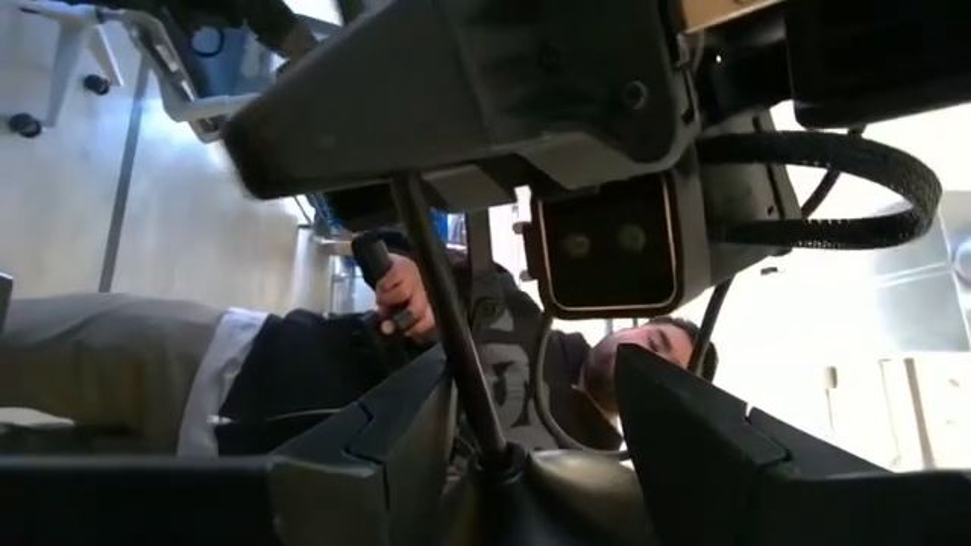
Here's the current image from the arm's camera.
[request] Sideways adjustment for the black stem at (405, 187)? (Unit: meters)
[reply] 0.025 meters to the left
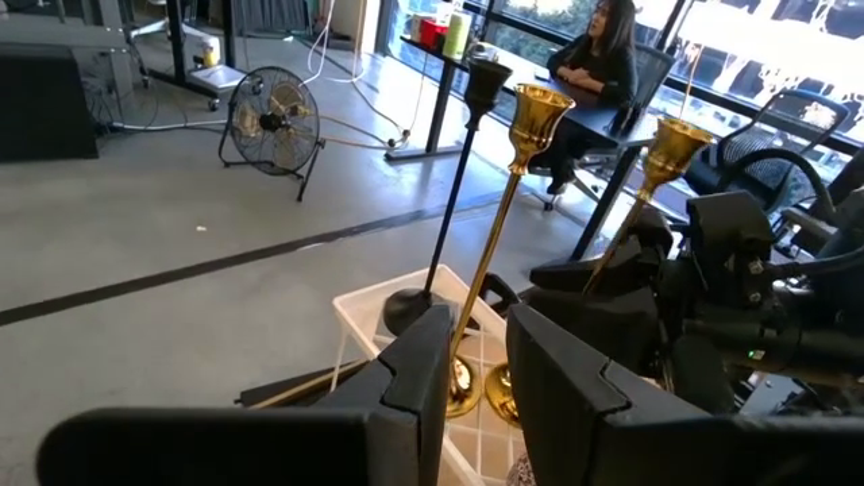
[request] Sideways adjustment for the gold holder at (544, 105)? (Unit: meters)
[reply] 0.045 meters to the right
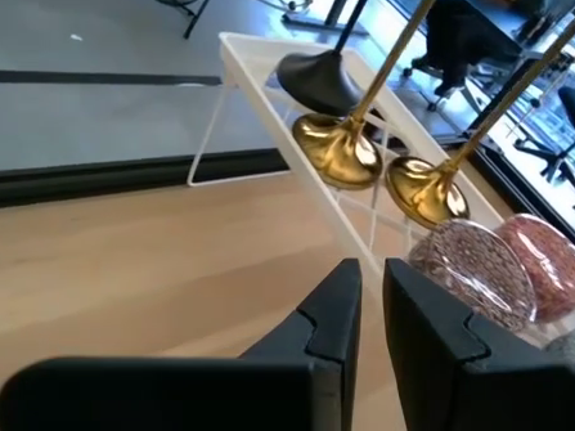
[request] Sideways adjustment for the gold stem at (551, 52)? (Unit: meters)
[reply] 0.108 meters to the right
